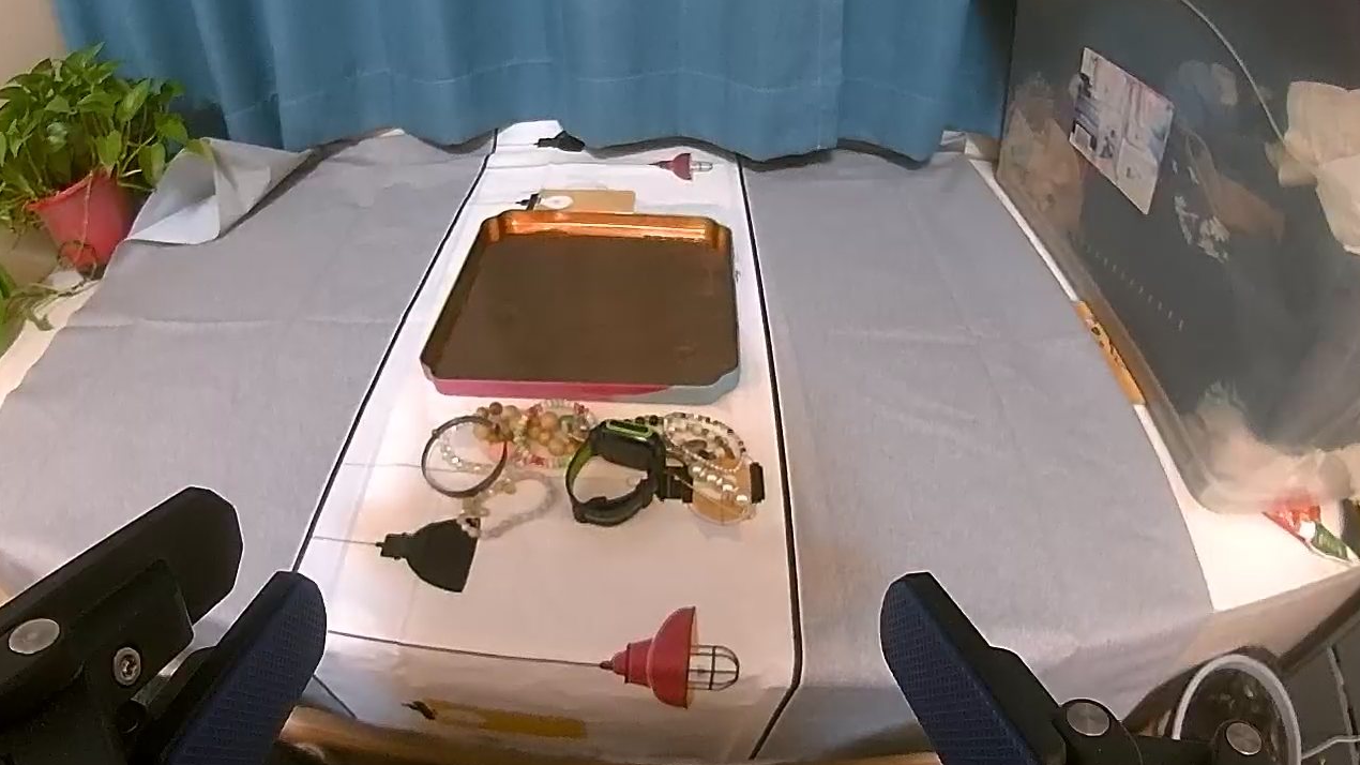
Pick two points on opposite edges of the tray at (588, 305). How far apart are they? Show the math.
True span ≈ 26.3 cm
Opposite edges: (446, 300), (737, 307)
Span in the image = √((737 - 446)² + (307 - 300)²) = 291 px
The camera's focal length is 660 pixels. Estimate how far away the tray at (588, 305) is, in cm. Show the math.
Distance from the camera = focal length · true span / span in the image = 660 · 26.3 / 291 = 59.6 cm
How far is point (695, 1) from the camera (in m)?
0.648
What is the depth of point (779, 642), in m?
0.351
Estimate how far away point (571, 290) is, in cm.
60.8
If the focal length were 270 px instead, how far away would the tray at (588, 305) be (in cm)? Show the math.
Distance from the camera = focal length · true span / span in the image = 270 · 26.3 / 291 = 24.4 cm
